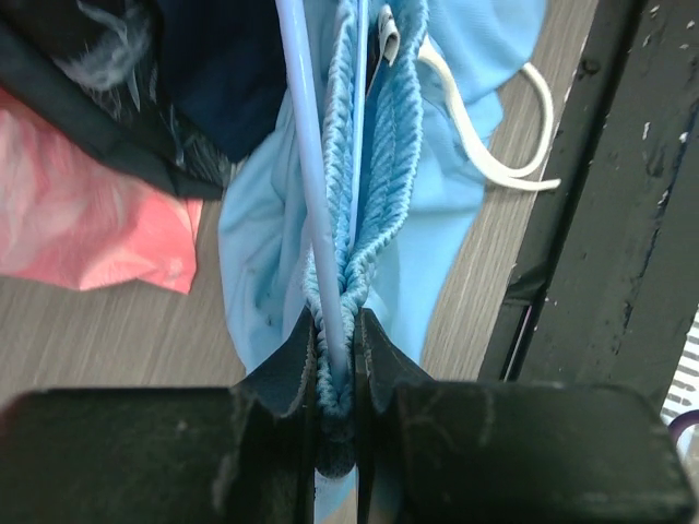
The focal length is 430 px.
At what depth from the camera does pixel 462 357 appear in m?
0.310

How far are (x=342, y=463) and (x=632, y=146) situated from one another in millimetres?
326

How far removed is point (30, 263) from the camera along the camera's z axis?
0.720 feet

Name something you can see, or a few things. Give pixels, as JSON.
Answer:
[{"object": "wire", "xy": [308, 164]}]

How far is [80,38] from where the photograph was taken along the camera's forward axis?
17.9 centimetres

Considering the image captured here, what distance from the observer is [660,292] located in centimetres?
30.4

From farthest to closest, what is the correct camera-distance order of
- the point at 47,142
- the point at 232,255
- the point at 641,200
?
the point at 641,200, the point at 232,255, the point at 47,142

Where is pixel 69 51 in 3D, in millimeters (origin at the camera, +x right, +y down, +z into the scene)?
(-118, -89, 177)

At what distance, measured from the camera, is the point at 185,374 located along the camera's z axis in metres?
0.314

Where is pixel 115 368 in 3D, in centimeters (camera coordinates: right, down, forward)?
(-17.5, 7.7, 31.6)

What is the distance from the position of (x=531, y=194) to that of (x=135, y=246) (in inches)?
11.19

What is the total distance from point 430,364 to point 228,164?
0.207 m

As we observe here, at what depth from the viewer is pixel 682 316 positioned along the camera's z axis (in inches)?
11.91

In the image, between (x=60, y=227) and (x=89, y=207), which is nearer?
(x=60, y=227)

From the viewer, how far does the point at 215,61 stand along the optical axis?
0.269 m

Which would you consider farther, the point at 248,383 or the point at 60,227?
the point at 60,227

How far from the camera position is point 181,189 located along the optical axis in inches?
11.81

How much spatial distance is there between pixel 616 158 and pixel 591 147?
0.064ft
